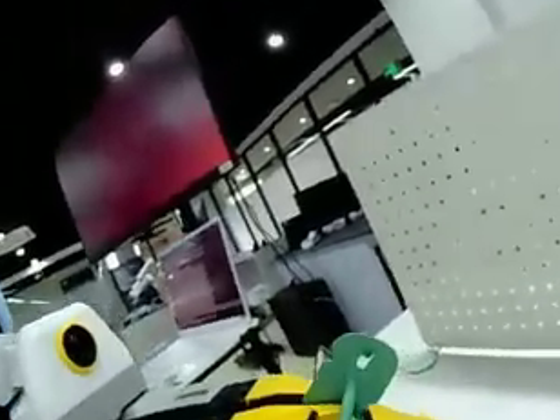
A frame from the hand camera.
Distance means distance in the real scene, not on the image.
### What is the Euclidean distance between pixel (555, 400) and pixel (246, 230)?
6.514 metres.

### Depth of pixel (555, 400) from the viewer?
0.288 metres.

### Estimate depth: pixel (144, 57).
0.750 metres.

